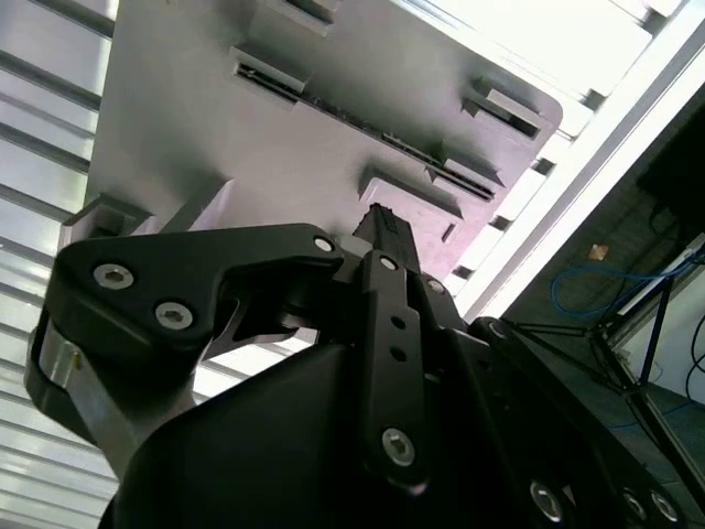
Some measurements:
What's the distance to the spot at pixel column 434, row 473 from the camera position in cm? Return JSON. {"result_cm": 7.1}
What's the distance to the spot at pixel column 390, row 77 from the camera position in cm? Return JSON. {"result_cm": 21.4}
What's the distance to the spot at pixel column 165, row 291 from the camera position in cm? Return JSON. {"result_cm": 7.9}
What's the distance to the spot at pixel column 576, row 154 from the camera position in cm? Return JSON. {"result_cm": 23.7}
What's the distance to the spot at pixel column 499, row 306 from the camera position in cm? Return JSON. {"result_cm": 29.3}
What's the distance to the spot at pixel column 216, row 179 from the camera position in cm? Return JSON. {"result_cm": 24.6}
